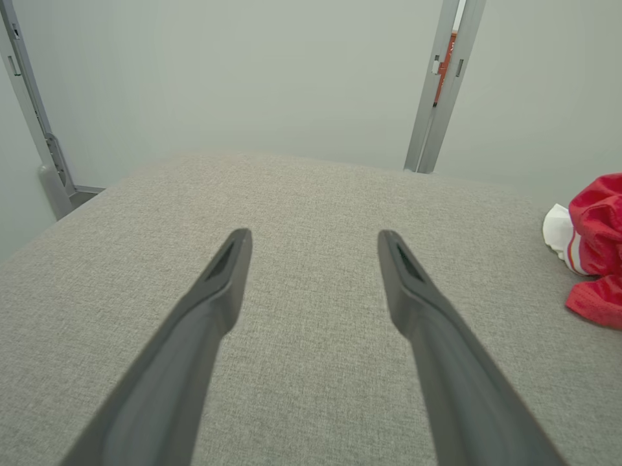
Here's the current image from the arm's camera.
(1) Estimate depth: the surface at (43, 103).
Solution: Somewhere near 79.9 cm.
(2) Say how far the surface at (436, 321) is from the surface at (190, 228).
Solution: Roughly 28.2 cm.
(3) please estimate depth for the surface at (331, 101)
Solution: Looks like 72.5 cm.
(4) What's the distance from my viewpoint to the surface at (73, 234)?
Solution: Close to 30.4 cm.
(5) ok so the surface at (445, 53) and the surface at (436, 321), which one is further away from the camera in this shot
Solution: The surface at (445, 53) sits farther back.
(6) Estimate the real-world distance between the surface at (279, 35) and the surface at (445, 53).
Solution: It's about 35.3 cm.
